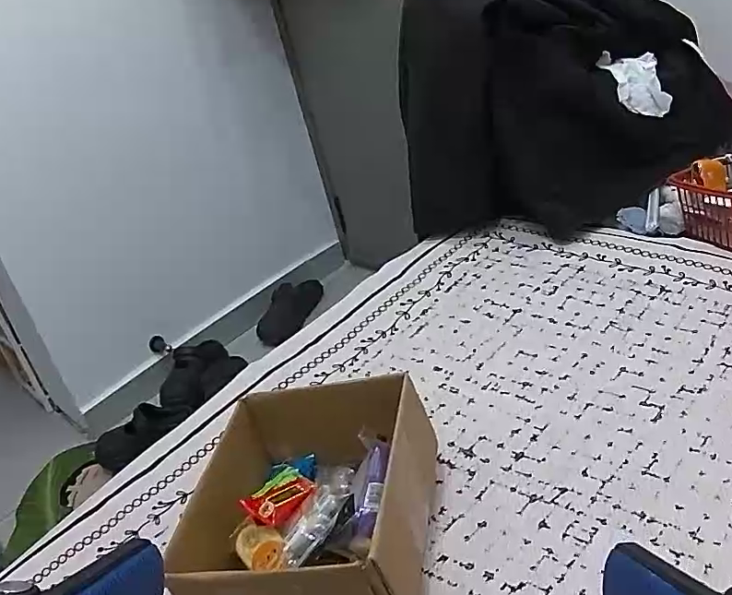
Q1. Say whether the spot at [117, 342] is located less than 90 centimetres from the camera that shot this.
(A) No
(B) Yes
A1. A

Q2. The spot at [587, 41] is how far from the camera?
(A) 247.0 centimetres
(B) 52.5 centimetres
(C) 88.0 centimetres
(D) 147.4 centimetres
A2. C

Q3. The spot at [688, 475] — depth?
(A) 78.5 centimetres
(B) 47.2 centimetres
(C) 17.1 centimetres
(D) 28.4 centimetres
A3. B

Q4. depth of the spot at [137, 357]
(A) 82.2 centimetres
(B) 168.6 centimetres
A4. B

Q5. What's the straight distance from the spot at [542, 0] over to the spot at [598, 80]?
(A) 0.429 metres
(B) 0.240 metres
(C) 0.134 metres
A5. C

